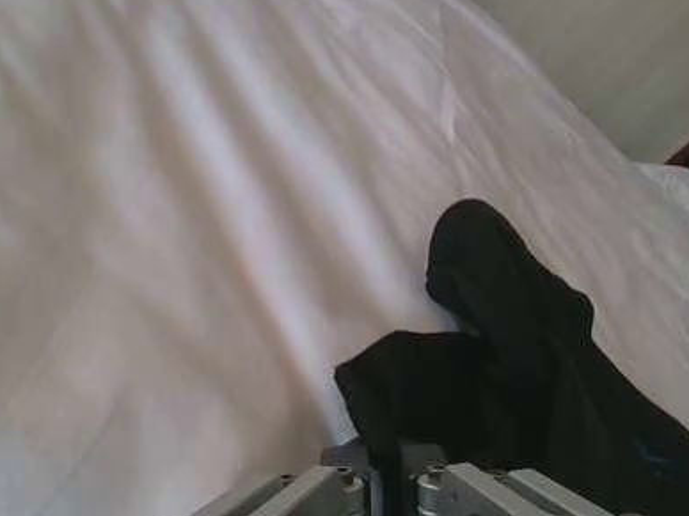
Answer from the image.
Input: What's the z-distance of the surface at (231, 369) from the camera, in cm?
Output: 20.8 centimeters.
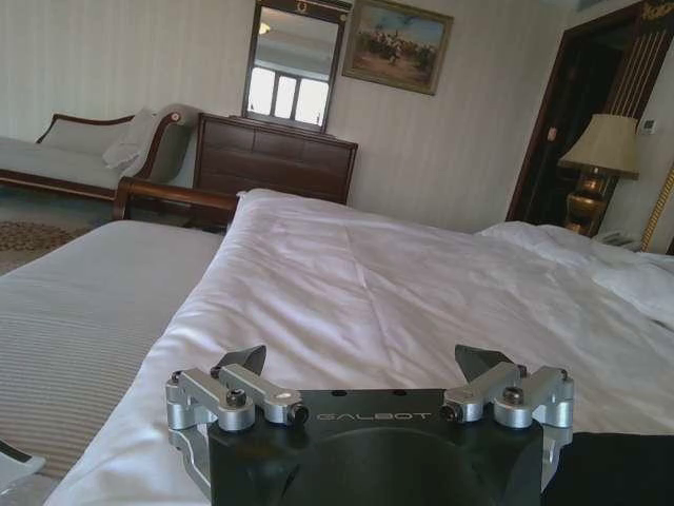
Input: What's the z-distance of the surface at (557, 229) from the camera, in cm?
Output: 188.3 centimeters.
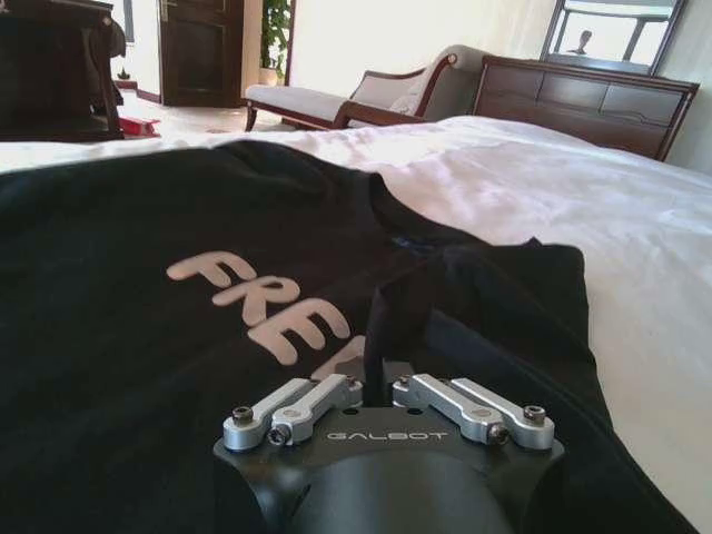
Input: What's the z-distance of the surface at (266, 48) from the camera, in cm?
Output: 489.8 centimeters.
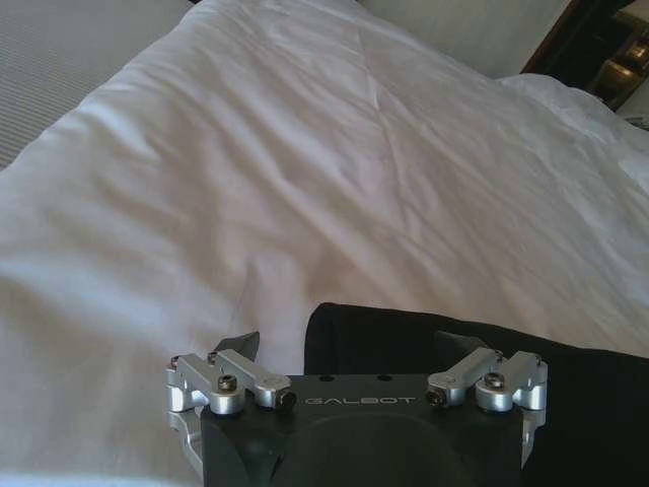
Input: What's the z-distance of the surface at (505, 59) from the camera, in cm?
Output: 323.6 centimeters.
